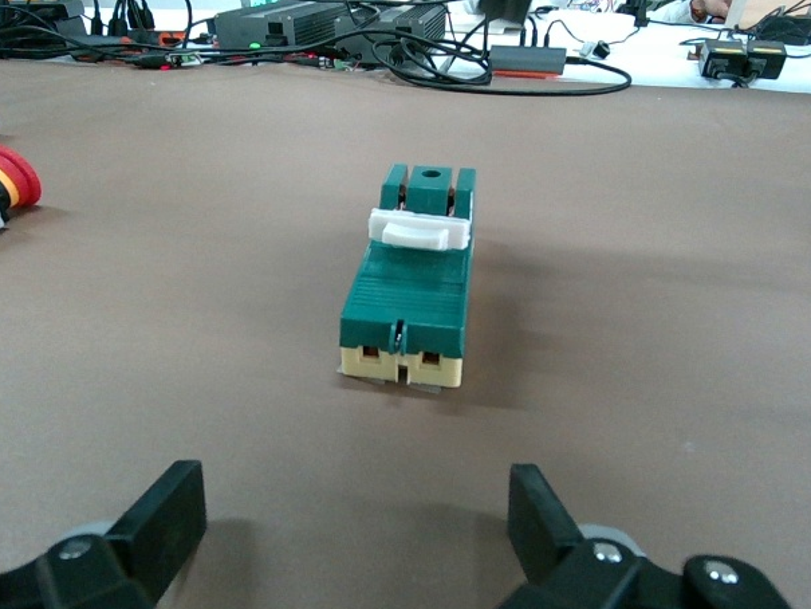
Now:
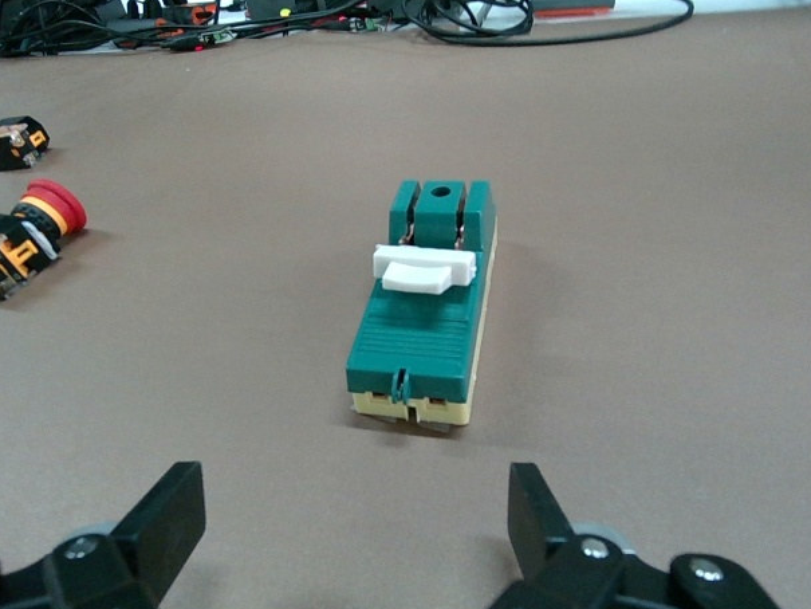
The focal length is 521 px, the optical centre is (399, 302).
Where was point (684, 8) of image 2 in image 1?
[623, 80]
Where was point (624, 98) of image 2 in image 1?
[579, 139]
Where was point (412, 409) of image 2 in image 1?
[403, 369]
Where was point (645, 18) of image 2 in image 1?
[590, 83]
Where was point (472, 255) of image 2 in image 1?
[467, 223]
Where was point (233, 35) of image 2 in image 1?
[202, 60]
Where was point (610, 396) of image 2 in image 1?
[594, 366]
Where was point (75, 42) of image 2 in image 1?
[29, 49]
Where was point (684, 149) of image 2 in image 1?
[637, 180]
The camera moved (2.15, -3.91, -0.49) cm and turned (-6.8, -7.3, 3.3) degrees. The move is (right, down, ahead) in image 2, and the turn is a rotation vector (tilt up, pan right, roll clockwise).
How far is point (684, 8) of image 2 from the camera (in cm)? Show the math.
Same point in image 1: (623, 80)
Lens distortion: small
With the camera's turn undone = (623, 80) rotated by (6.8, 7.3, -3.3) degrees = (708, -33)
Shift in y = -33 - 8 = -41 px
Pixels from centre = -33 - 302 = -335 px
Depth = (focal length * move down - pixels from centre * move ahead) / shift = (521 * (-3.91) - (-335) * (-0.49)) / (-41) = (-2037.11 - 164.15) / (-41) = -2201.26 / (-41) = 53.7 cm
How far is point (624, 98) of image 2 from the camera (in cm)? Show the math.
Same point in image 1: (579, 139)
Lens distortion: small
With the camera's turn undone = (579, 139) rotated by (6.8, 7.3, -3.3) degrees = (655, 43)
Shift in y = 43 - 98 = -55 px
Pixels from centre = 43 - 302 = -259 px
Depth = (focal length * move down - pixels from centre * move ahead) / shift = (521 * (-3.91) - (-259) * (-0.49)) / (-55) = (-2037.11 - 126.91) / (-55) = -2164.02 / (-55) = 39.3 cm
